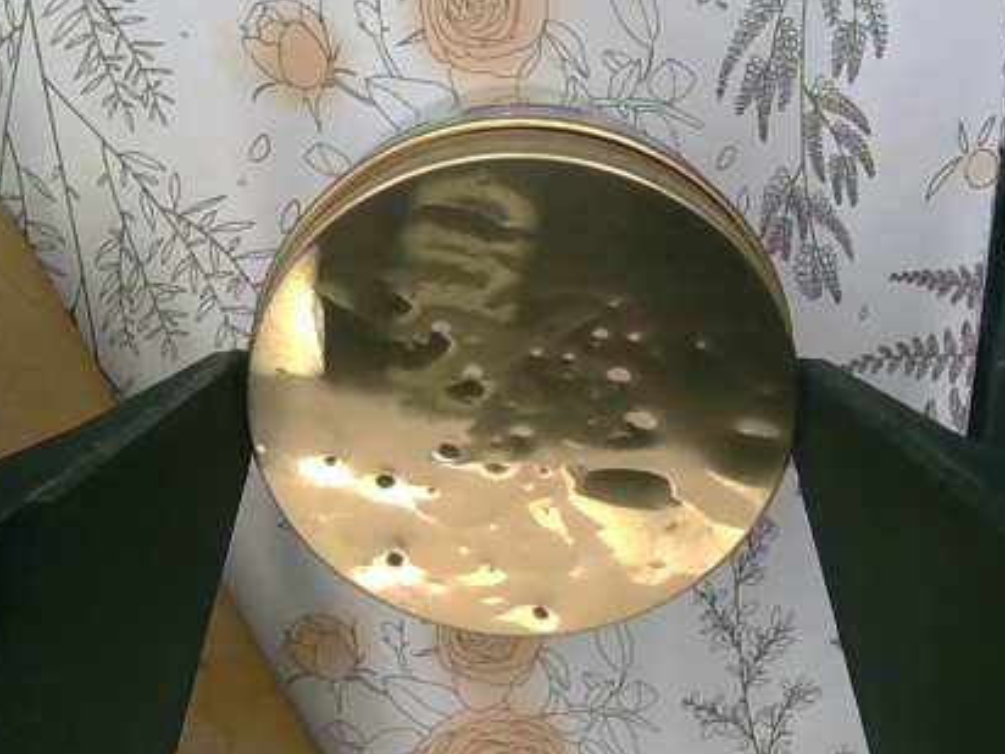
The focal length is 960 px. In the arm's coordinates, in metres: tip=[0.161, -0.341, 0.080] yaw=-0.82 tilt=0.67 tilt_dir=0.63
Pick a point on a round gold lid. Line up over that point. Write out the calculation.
Round gold lid: pixel (525, 345)
Spot straight below the gripper: (520, 378)
Gap right in the image ≈ 0.000 m
Gap up in the image ≈ 0.010 m
Image right, in the arm's axes = (cos(yaw), sin(yaw)) = (cos(-0.82), sin(-0.82)) = (0.682, -0.731)
Image up, in the arm's axes = (-sin(yaw), cos(yaw)) = (0.731, 0.682)
Move = gap right × image right + gap up × image up = 0.000 × (0.682, -0.731) + 0.010 × (0.731, 0.682) = (0.007, 0.007) m
Target = tip + move = (0.161, -0.341) + (0.007, 0.007) = (0.168, -0.334) m
Length of the move = √(0.007² + 0.007²) = 0.010 m
Already lined up (within 0.02 m)? 0.010 < 0.02, so yes
